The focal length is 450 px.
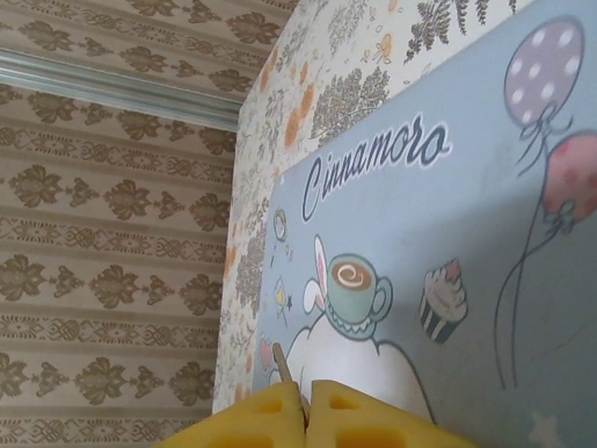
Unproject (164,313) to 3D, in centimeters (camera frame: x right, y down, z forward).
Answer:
(-21.6, 14.4, 72.2)

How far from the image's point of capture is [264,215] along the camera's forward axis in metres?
0.512

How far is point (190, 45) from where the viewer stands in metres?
0.661

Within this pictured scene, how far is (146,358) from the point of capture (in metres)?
0.698

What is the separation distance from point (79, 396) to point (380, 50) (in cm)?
63.6

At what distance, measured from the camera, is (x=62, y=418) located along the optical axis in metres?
0.641

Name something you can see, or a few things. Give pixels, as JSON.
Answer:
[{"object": "key", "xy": [283, 365]}]

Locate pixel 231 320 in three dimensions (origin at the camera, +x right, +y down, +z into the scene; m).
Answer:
(-0.089, 0.128, 0.598)

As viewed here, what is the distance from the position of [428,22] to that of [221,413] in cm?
23.7

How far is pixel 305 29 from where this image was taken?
1.516 ft

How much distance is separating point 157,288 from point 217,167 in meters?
0.233

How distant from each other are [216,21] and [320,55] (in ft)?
0.869

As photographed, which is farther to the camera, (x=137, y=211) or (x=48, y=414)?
(x=137, y=211)

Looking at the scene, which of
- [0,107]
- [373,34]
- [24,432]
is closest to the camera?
[373,34]

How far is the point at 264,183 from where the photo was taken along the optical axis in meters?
0.531

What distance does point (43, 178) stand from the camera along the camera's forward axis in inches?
27.62

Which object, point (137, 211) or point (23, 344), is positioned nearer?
point (23, 344)

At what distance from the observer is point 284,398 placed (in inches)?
3.22
